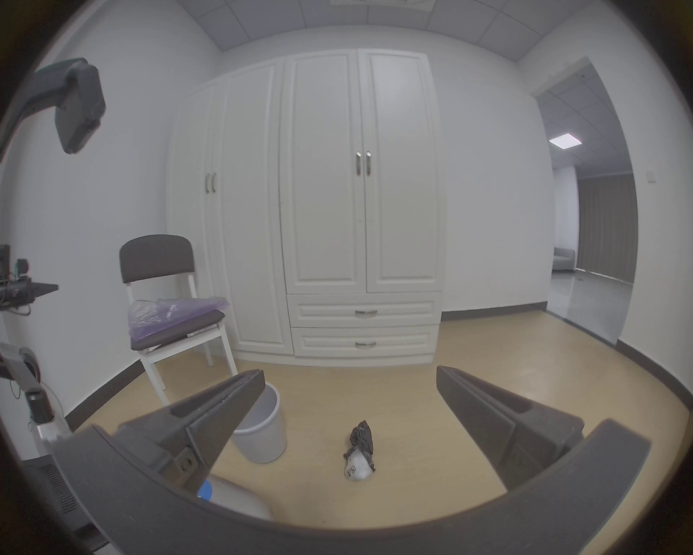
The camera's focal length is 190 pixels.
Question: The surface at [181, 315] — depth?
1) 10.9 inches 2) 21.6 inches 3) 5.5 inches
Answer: 2) 21.6 inches

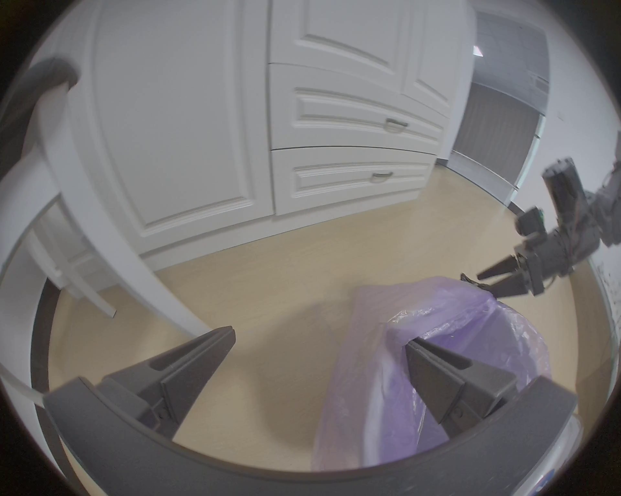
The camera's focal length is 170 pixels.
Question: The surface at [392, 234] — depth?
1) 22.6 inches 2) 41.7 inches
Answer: 1) 22.6 inches

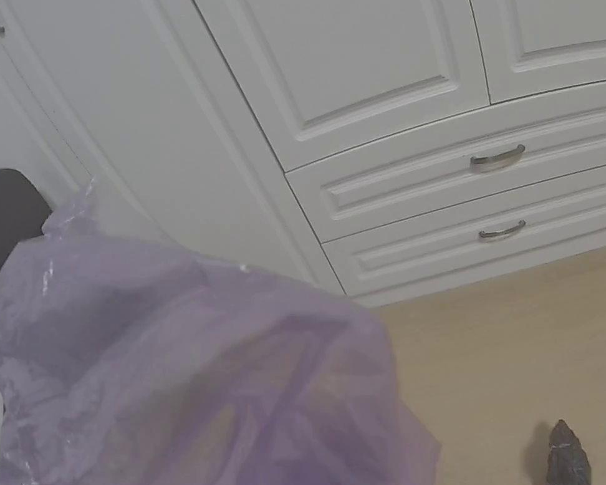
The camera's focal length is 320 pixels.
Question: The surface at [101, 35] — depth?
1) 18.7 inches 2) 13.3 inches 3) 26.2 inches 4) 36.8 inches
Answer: 1) 18.7 inches

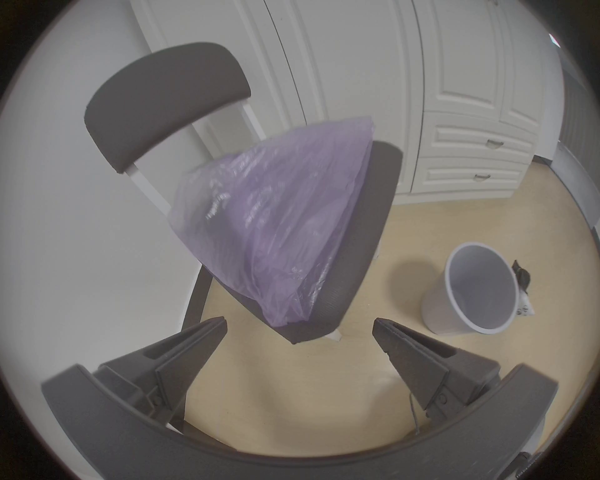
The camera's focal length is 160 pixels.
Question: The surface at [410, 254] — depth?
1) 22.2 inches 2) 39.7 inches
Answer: 1) 22.2 inches

